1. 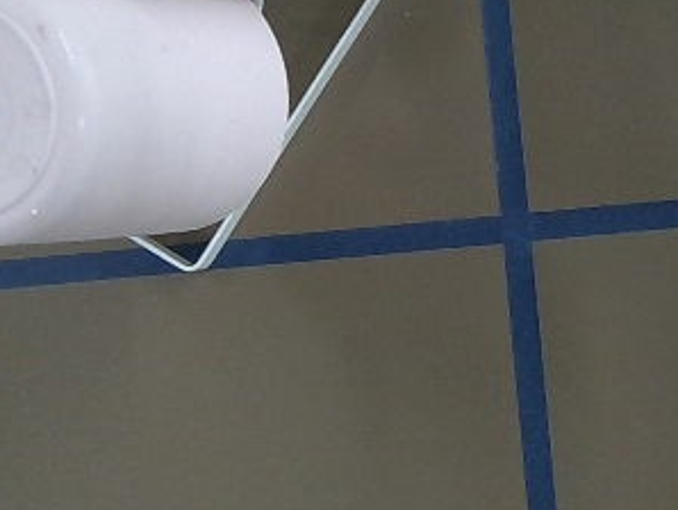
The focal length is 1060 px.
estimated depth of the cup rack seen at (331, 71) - 14.6 inches
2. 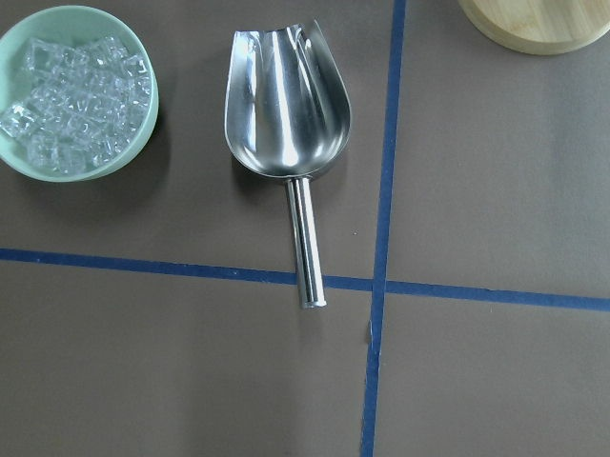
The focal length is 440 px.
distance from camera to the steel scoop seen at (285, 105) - 13.8 inches
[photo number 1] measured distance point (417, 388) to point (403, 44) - 4.8 inches
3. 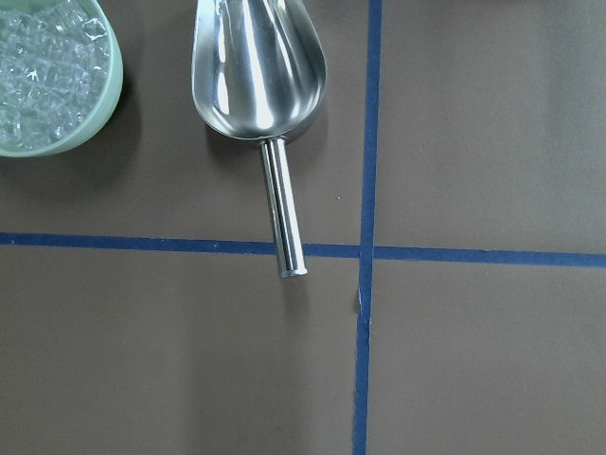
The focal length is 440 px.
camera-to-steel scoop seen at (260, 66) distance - 12.8 inches
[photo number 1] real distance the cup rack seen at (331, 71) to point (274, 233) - 2.4 inches
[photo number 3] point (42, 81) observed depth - 12.8 inches
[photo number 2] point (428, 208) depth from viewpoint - 14.3 inches
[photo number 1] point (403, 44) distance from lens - 14.6 inches
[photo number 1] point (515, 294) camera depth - 14.4 inches
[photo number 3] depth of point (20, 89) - 12.8 inches
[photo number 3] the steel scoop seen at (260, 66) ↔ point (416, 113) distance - 4.9 inches
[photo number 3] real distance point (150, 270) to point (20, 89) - 6.5 inches
